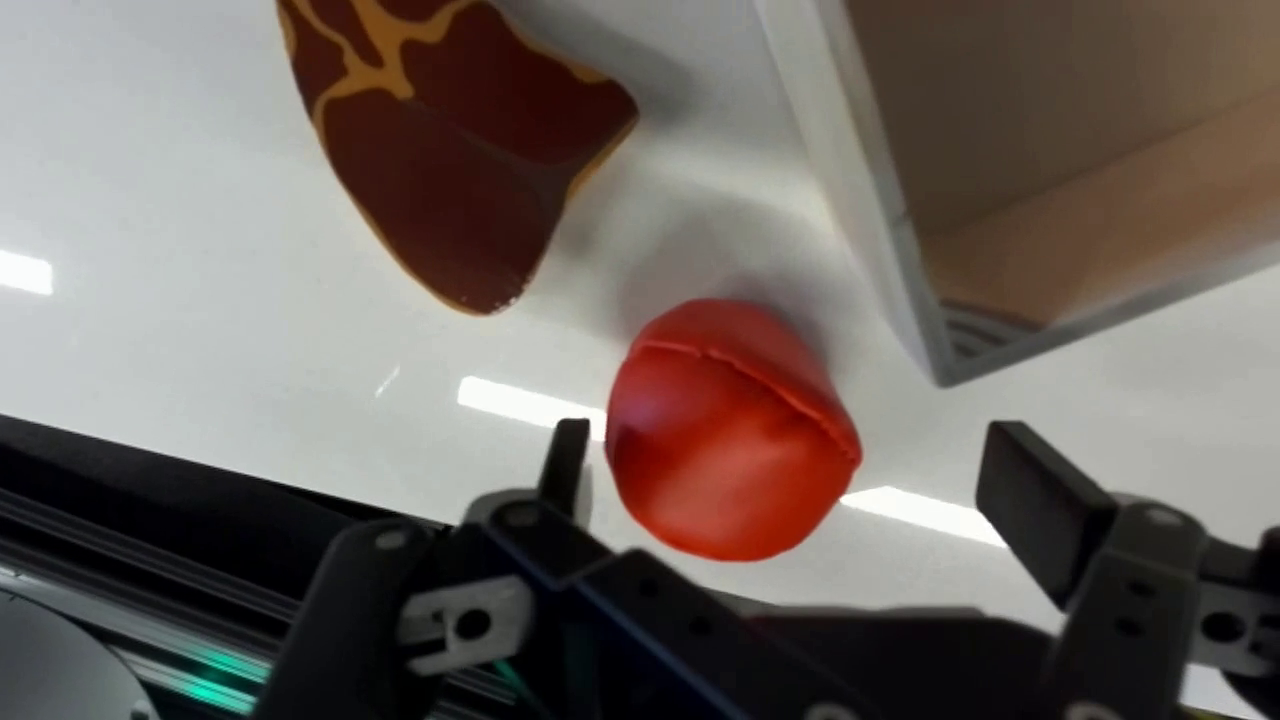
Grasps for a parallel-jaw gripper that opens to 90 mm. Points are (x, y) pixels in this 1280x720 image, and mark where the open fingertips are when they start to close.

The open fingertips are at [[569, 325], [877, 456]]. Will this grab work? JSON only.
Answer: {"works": true}

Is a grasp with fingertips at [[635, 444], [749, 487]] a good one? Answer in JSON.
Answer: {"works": false, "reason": "too_narrow"}

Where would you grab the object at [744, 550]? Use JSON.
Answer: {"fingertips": [[557, 349], [858, 482]]}

